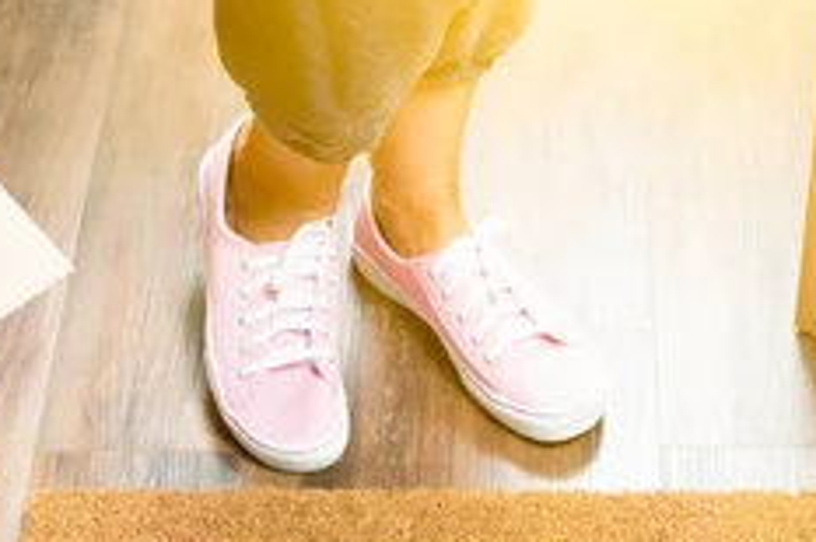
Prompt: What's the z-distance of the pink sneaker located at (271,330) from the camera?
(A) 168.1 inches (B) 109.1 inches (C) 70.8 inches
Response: C

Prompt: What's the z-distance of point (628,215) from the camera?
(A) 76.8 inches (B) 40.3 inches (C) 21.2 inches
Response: A

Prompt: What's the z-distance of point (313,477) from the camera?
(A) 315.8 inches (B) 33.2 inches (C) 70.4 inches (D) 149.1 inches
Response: C

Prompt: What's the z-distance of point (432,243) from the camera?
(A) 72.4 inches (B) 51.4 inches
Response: A

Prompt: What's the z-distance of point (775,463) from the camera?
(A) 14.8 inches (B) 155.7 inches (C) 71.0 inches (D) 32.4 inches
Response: C

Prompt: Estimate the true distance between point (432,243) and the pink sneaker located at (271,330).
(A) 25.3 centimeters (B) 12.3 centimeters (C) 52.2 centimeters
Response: B

